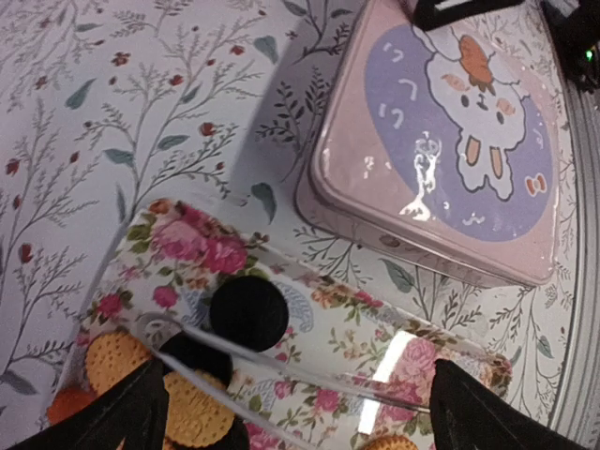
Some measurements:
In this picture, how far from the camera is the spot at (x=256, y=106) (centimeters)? Around 22.3 centimeters.
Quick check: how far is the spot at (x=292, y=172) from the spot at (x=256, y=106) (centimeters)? Around 5.8 centimeters.
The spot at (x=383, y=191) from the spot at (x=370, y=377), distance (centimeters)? Around 12.2 centimeters.
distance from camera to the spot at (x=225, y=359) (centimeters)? Around 17.0 centimeters.
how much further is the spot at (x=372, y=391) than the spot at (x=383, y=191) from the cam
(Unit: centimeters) Around 3.3 centimeters.
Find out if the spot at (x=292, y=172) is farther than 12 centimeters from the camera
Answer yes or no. Yes.
